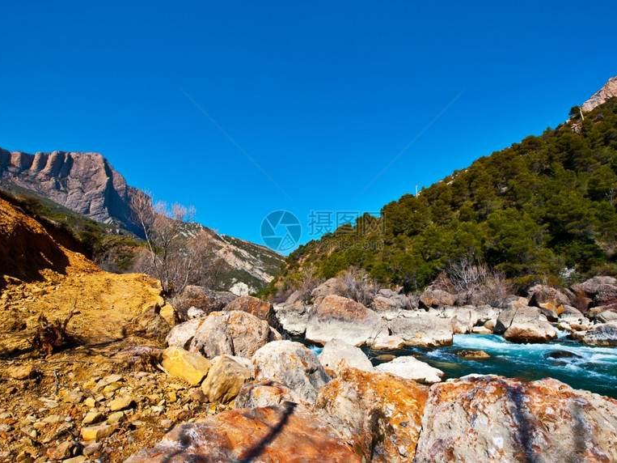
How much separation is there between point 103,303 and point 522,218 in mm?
40188

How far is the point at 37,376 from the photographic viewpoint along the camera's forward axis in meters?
4.21

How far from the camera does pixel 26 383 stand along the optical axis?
4.02 m

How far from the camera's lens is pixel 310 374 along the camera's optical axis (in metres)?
5.70

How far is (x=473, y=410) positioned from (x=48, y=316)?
833 cm

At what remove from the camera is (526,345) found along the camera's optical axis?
14192 mm

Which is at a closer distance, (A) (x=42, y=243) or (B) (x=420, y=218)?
(A) (x=42, y=243)

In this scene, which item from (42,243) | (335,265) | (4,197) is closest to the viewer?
(42,243)

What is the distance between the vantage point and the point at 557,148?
4799 centimetres

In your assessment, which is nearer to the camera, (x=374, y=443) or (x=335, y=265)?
(x=374, y=443)

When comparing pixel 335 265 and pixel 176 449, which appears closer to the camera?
pixel 176 449

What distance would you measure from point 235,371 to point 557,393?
440 centimetres

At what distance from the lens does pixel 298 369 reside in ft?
18.1

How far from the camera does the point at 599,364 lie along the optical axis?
33.9ft

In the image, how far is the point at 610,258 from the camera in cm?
2656

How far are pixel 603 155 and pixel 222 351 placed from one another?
59.0 m

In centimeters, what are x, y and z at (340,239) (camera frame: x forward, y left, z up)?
(7360, -822, -201)

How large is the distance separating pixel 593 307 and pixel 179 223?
28315 millimetres

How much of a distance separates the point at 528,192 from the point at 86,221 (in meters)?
68.9

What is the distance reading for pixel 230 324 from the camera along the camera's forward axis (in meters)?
7.79

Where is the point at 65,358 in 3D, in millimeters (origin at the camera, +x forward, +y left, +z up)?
(4990, 3930, -2067)

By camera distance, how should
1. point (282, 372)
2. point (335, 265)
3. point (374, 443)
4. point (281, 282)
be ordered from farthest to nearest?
point (281, 282), point (335, 265), point (282, 372), point (374, 443)

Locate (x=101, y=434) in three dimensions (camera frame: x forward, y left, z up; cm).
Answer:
(337, 228, -225)
